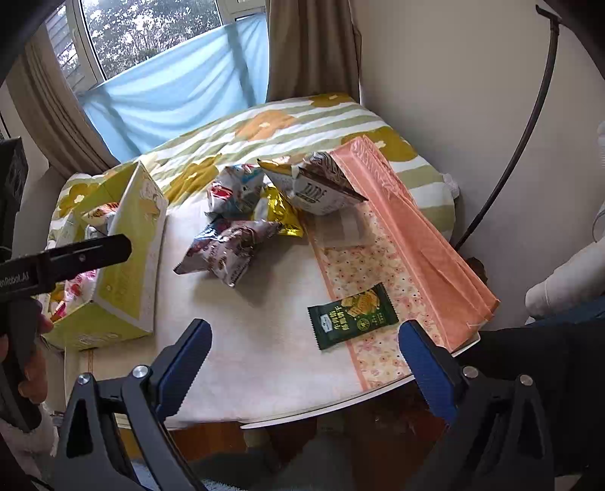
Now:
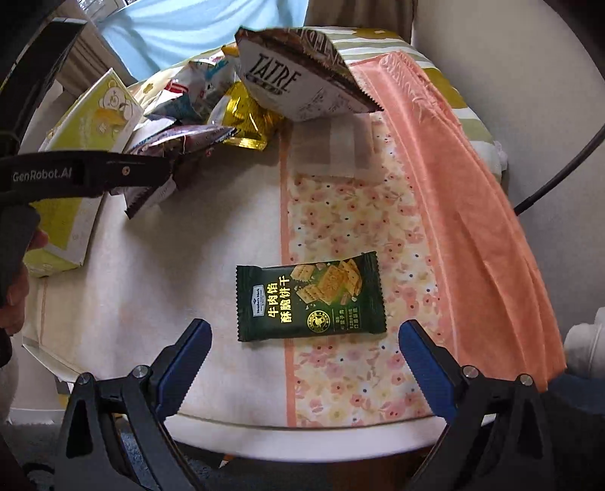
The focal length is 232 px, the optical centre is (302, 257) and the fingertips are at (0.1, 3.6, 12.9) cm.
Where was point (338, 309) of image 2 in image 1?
[372, 315]
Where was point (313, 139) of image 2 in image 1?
[330, 224]
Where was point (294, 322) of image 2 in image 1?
[350, 328]
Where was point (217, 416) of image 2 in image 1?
[316, 403]
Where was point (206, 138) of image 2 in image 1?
[266, 232]
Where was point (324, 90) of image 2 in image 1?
[337, 197]
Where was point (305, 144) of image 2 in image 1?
[327, 229]
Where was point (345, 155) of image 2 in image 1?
[352, 232]
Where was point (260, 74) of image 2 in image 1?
[306, 193]
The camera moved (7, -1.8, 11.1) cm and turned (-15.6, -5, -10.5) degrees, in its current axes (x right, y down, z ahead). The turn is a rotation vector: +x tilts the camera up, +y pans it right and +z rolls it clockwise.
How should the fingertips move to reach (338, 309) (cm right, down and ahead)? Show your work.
Same point in image 1: (372, 315)
Lens distortion: too large to triangulate
Depth ≈ 13.9 cm
Right of the camera ≈ 2.3 cm
Down from the camera ≈ 3.2 cm
From the fingertips = (right, down, depth) - fingertips = (2.3, 3.2, 13.9) - (0.1, 3.6, 12.9) = (2.2, -0.4, 1.0) cm
Between the fingers? maybe
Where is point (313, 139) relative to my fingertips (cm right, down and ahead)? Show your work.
Same point in image 1: (330, 224)
Lens distortion: small
Corrected for the turn = (330, 224) rotated by (15.6, 5, 10.5) degrees = (366, 163)
Shift in x = 366 - 313 = 53 px
Pixels from centre = 366 - 302 = 64 px
Depth = (focal length * move right - pixels from centre * move ahead) / shift = (232 * 7 - 64 * 11.1) / 53 = (1624 - 710.4) / 53 = 913.6 / 53 = 17.2 cm
Right of the camera ≈ 0.9 cm
Down from the camera ≈ -9.7 cm
From the fingertips = (right, down, depth) - fingertips = (0.9, -9.7, 17.2) - (0.1, 3.6, 12.9) = (0.8, -13.3, 4.3) cm
Between the fingers? no
